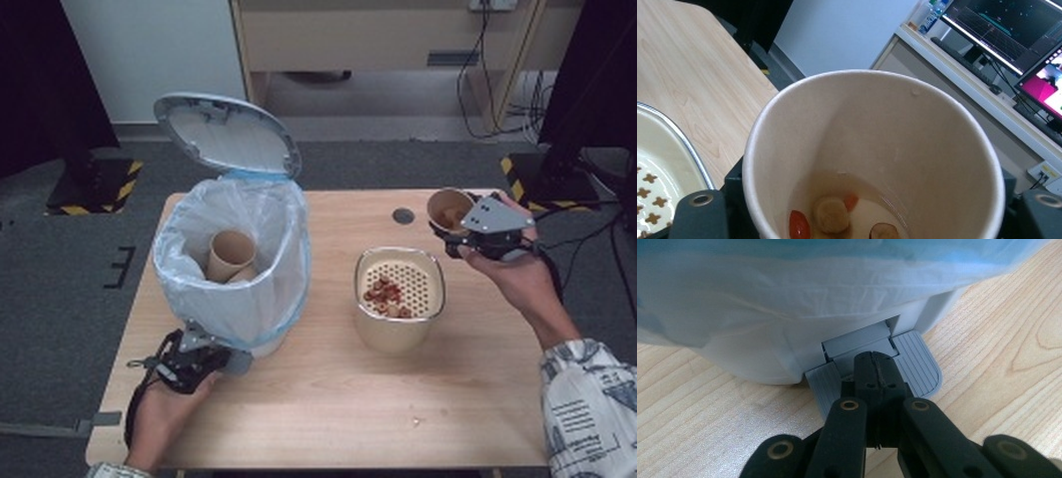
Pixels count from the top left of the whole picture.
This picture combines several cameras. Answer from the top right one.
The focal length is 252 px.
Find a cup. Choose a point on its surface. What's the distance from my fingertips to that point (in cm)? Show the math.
Where the fingertips would meet: pixel (856, 148), depth ≈ 11.2 cm
Cup: pixel (881, 139), depth ≈ 11.5 cm
Forward = object depth - fingertip depth = 11.5 - 11.2 = 0.3 cm
Right of the fingertips ≈ 1.2 cm
Down from the fingertips ≈ -0.4 cm
Total distance = sqrt(forward^2 + right^2 + down^2) = sqrt(0.3^2 + 1.2^2 + (-0.4)^2) = 1.3 cm
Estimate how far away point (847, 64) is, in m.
1.556
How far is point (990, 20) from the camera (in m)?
1.469
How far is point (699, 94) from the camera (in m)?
0.384
